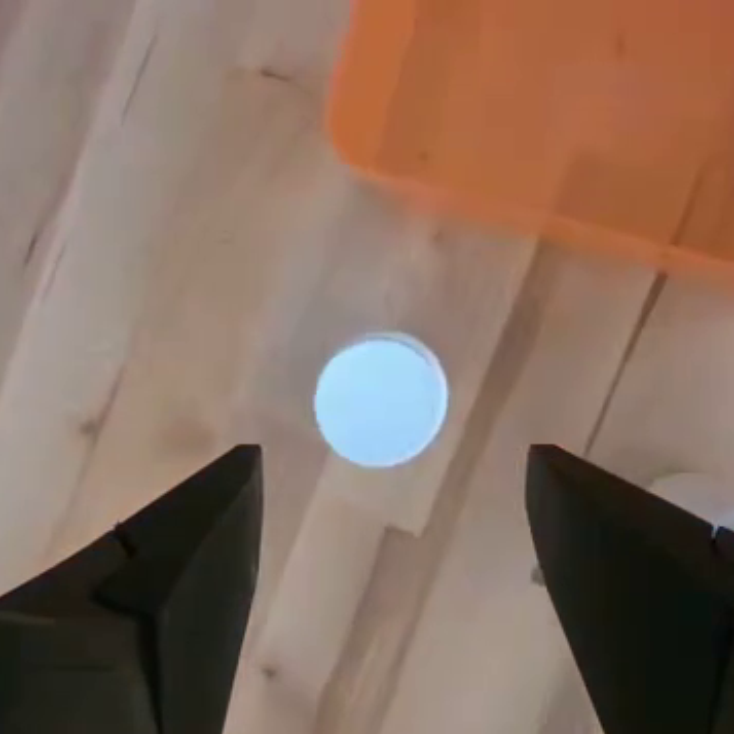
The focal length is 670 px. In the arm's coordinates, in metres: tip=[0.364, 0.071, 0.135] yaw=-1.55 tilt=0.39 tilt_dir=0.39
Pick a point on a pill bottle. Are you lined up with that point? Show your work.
Pill bottle: pixel (381, 401)
Spot straight below the gripper: (423, 437)
Gap right in the image ≈ -0.011 m
Gap up in the image ≈ 0.009 m
Image right, in the arm's axes = (cos(yaw), sin(yaw)) = (cos(-1.55), sin(-1.55)) = (0.021, -1.000)
Image up, in the arm's axes = (-sin(yaw), cos(yaw)) = (1.000, 0.021)
Move = gap right × image right + gap up × image up = -0.011 × (0.021, -1.000) + 0.009 × (1.000, 0.021) = (0.009, 0.011) m
New position = tip + move = (0.364, 0.071) + (0.009, 0.011) = (0.373, 0.082) m
Length of the move = √(0.009² + 0.011²) = 0.014 m
Lined up (within 0.02 m)? 0.014 < 0.02, so yes
